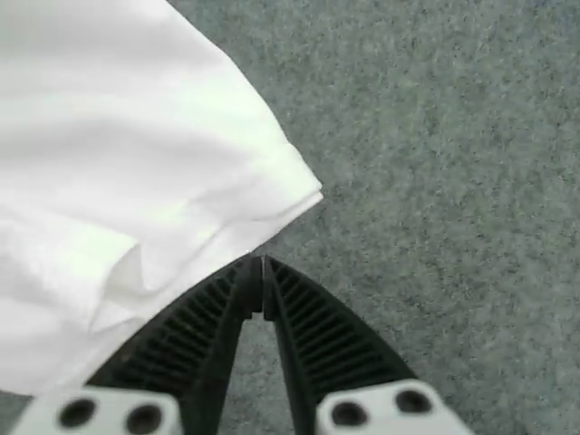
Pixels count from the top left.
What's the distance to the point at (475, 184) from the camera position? 198 mm
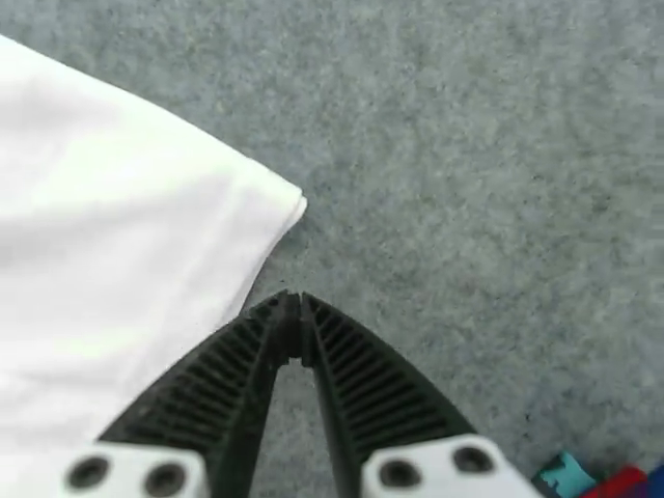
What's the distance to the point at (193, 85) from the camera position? 148 mm
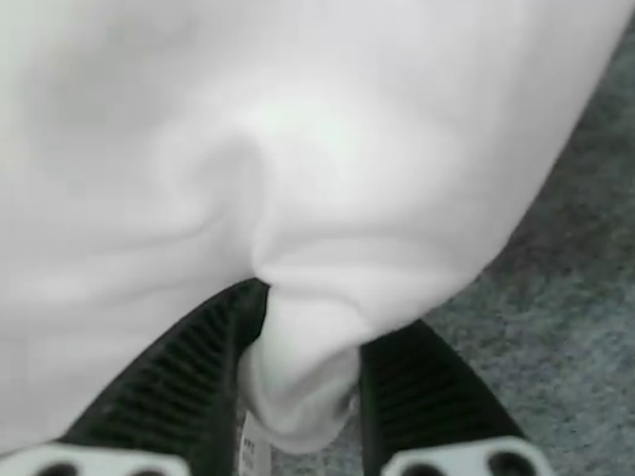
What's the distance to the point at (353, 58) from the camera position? 87 mm
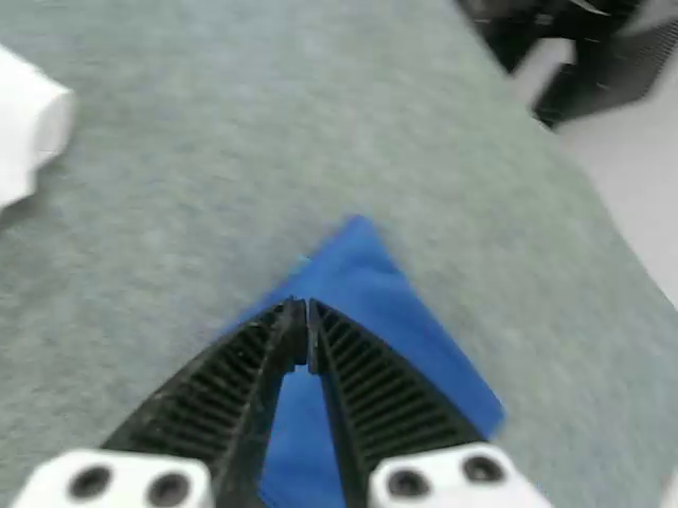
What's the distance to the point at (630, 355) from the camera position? 444 mm
